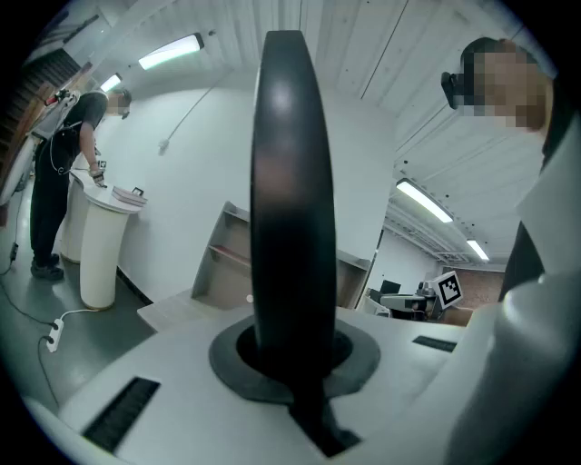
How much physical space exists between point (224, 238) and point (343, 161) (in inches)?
38.53

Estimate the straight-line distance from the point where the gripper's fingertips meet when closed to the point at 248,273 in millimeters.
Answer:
770

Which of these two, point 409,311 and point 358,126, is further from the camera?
point 358,126

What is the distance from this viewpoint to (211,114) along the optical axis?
93.4 cm

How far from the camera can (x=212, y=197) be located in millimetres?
858

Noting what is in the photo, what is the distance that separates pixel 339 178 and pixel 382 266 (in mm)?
3371

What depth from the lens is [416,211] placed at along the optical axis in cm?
240.8

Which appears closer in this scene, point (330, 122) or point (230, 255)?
point (230, 255)

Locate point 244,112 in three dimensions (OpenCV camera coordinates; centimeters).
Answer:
(-40.8, -106.5, 94.9)

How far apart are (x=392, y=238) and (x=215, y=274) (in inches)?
162.56

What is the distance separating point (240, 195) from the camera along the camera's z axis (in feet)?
2.84

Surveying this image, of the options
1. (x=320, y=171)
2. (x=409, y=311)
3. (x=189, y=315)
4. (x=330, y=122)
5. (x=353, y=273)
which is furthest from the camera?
(x=330, y=122)

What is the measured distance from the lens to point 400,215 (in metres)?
2.66

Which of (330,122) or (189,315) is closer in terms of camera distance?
(189,315)

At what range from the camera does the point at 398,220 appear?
112.54 inches

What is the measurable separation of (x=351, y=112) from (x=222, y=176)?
4.168 ft

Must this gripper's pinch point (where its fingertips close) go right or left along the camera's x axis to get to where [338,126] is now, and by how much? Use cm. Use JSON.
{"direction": "right", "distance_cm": 38.2}

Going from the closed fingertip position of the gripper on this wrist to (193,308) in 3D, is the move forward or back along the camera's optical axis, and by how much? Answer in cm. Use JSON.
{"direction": "forward", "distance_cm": 47.1}

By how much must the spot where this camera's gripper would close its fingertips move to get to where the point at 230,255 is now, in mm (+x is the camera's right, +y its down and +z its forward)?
(-331, 71, 579)

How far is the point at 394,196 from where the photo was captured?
94.01 inches

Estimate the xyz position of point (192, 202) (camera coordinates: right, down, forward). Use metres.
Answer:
(-0.699, -0.210, 0.848)

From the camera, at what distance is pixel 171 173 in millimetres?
862

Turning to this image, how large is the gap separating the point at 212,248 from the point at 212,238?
0.186 ft

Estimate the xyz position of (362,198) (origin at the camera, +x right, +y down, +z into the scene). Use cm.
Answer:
(49.8, -23.6, 87.3)

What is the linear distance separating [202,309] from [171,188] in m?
0.93

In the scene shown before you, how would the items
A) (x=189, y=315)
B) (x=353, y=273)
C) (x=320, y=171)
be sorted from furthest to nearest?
(x=353, y=273)
(x=189, y=315)
(x=320, y=171)

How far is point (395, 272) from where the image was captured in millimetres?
3192
